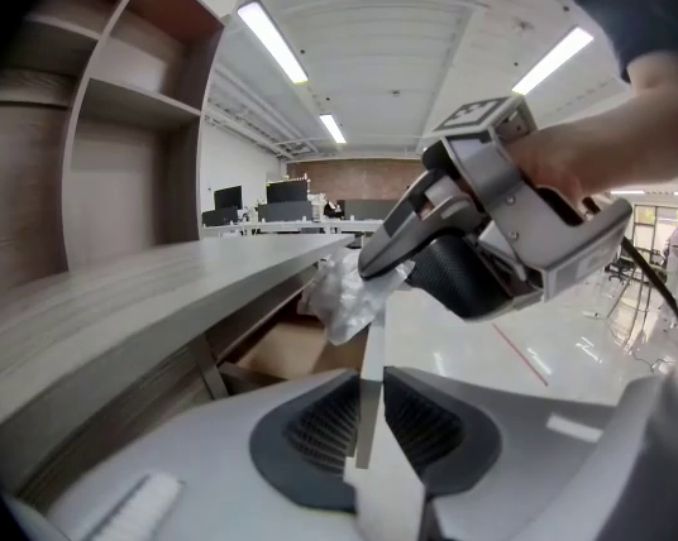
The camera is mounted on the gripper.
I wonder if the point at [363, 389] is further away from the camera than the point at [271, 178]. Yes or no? No.
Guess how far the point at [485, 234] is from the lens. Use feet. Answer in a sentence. The distance between the lens and the point at [485, 234] is 0.3 feet.
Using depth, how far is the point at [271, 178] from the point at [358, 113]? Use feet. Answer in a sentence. The estimated distance from the point at [358, 113] to the point at [271, 178] is 9.4 feet.
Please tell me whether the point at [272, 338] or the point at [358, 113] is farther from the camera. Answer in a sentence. In terms of distance to the camera, between the point at [272, 338] and the point at [358, 113] the larger belongs to the point at [358, 113].
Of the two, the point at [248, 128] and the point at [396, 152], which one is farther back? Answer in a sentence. Seen from the camera, of the point at [248, 128] and the point at [396, 152] the further one is the point at [396, 152].
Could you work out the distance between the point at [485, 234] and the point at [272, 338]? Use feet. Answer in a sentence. The straight-line distance between the point at [485, 234] and the point at [272, 338] is 0.9 feet.
